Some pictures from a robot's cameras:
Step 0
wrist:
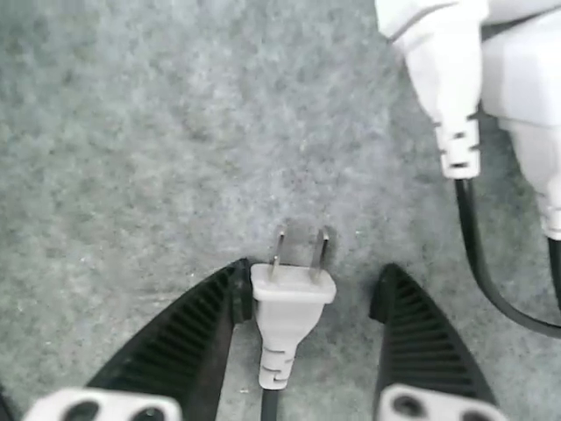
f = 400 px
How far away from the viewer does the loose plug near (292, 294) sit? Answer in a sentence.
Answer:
I'd estimate 12 centimetres.
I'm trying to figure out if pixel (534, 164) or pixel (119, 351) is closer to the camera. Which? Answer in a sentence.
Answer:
Pixel (119, 351) is in front.
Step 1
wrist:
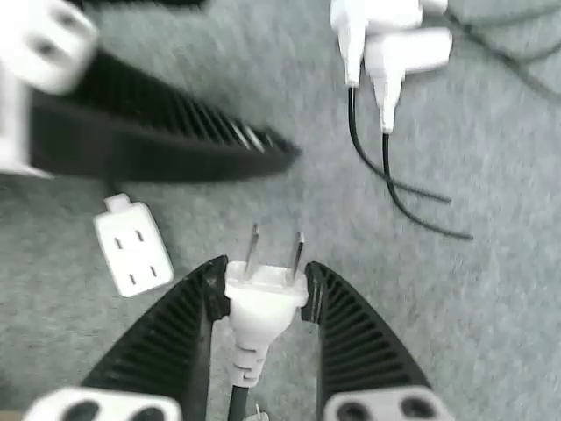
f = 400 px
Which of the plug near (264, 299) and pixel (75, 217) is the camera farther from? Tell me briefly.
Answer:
pixel (75, 217)
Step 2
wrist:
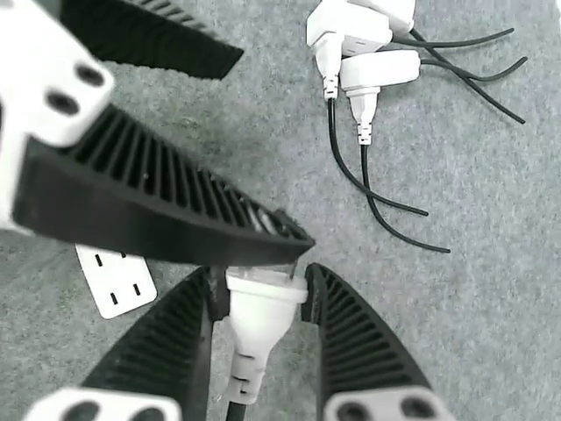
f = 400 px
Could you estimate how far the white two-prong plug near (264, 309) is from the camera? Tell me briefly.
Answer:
Close to 12 centimetres.
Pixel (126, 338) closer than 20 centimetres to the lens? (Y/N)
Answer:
Y
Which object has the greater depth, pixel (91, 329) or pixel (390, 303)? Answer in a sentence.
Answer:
The farther one is pixel (390, 303).
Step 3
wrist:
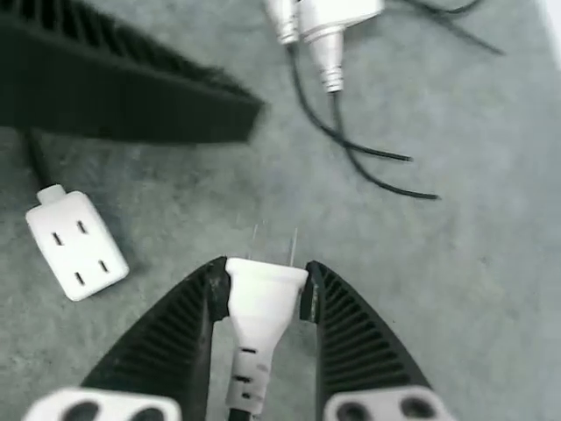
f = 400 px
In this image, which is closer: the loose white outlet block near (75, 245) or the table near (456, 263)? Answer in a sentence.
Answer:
The loose white outlet block is closer to the camera.
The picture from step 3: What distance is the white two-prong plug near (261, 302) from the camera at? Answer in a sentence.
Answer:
Its depth is about 12 centimetres.
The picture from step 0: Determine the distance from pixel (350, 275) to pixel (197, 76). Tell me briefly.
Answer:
Around 8 centimetres, point to point.
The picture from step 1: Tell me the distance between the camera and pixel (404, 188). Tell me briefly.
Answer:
29 centimetres or so.
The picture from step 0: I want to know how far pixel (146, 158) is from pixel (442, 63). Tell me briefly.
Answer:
Around 9 centimetres.
